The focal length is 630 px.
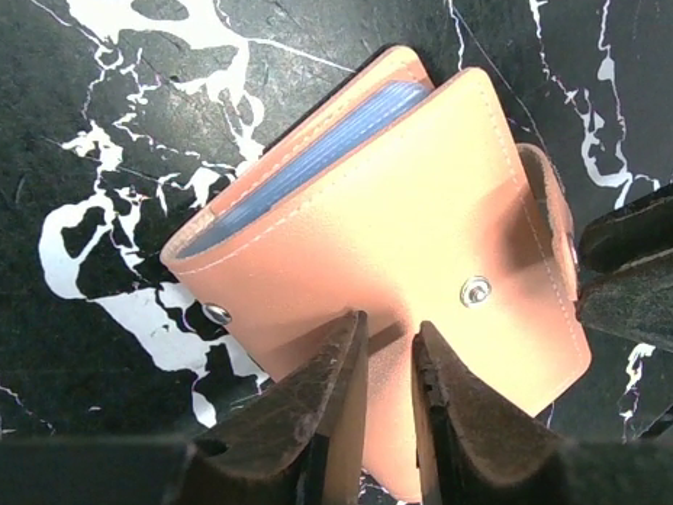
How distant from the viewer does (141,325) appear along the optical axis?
14.1cm

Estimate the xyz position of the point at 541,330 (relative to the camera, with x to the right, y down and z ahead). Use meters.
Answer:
(0.058, 0.022, 0.171)

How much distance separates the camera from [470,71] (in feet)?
0.444

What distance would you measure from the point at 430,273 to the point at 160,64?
0.074m

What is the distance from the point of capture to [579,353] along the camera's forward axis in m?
0.182

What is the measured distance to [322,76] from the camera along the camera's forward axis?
5.45 inches

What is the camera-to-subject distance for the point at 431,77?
0.151m

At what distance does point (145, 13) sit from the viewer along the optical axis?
0.118m

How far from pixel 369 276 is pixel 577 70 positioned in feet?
0.293

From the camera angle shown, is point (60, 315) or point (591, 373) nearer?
point (60, 315)

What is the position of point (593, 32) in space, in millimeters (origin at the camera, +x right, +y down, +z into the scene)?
(73, -62, 170)

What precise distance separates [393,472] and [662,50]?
0.495ft

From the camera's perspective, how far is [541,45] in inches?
6.42

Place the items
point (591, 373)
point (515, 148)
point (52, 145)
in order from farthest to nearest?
point (591, 373) → point (515, 148) → point (52, 145)

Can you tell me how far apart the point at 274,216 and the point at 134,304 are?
0.121 feet

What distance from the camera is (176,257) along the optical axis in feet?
0.435

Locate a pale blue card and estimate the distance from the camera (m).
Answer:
(314,158), 0.135 m

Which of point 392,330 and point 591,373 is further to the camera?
point 591,373
